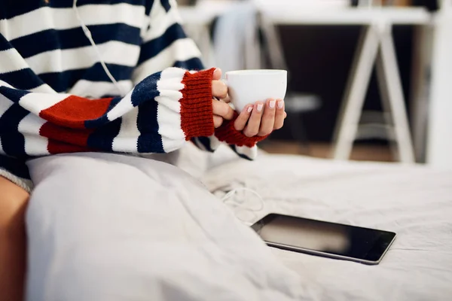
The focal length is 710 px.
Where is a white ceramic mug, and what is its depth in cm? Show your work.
Pixel: (255, 86)
Endpoints: (227, 89), (286, 82)
Apparent size = sqrt((286 - 227)^2 + (89 - 82)^2) = 59 px
Actual size: about 8.7 cm
Distance from the camera = focal length * actual size / apparent size = 710 * 8.7 / 59 = 104.7 cm
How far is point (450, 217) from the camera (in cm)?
109.9
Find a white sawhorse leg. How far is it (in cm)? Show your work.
Pixel: (360, 89)
Endpoints: (346, 159), (377, 25)
Apparent size = sqrt((377 - 346)^2 + (159 - 25)^2) = 138 px
Actual size: about 50.5 cm
Distance from the camera = focal length * actual size / apparent size = 710 * 50.5 / 138 = 259.8 cm
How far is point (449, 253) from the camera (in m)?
1.00
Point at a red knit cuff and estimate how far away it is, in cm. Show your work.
Pixel: (197, 104)
Endpoints: (196, 136), (199, 71)
Apparent size = sqrt((199 - 196)^2 + (136 - 71)^2) = 65 px
Actual size: about 9.6 cm
Distance from the camera = focal length * actual size / apparent size = 710 * 9.6 / 65 = 104.9 cm
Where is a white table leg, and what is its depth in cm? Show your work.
Pixel: (395, 96)
Endpoints: (383, 30), (408, 162)
Apparent size = sqrt((408 - 383)^2 + (162 - 30)^2) = 134 px
Actual size: about 48.6 cm
Distance from the camera = focal length * actual size / apparent size = 710 * 48.6 / 134 = 257.5 cm
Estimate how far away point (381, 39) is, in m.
2.53
